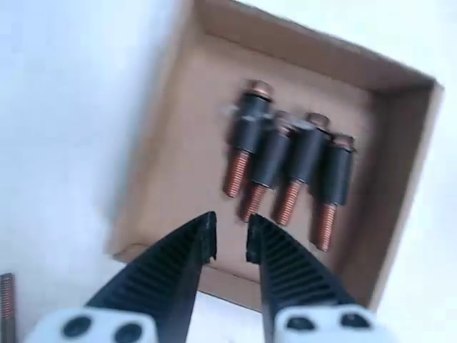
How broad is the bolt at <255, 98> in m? 0.016 m.
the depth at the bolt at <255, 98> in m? 0.204 m.
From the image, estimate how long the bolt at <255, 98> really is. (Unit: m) 0.076 m.
